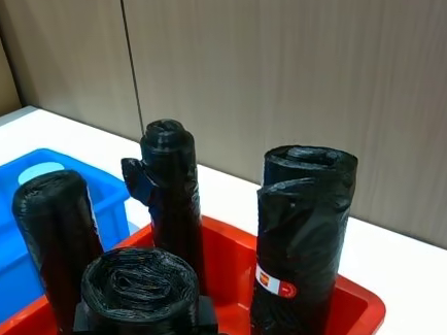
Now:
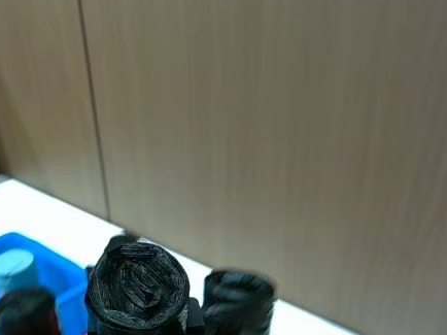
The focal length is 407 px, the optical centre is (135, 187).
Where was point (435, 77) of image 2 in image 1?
out of view
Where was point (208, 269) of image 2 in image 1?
[254, 185]
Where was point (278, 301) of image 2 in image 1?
hidden
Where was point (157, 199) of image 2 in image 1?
[196, 110]
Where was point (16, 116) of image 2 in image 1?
[41, 37]
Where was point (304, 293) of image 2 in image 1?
[368, 202]
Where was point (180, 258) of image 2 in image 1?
[223, 175]
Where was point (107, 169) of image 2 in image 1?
[140, 83]
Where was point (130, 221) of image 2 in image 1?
hidden
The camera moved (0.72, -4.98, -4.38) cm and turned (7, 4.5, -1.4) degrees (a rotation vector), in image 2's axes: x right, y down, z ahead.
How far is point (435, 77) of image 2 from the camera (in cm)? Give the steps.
In image 1: out of view, so can't triangulate
Depth ≈ 29.7 cm
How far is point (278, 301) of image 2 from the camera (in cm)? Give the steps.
In image 1: hidden, so can't triangulate
Depth ≈ 48.0 cm
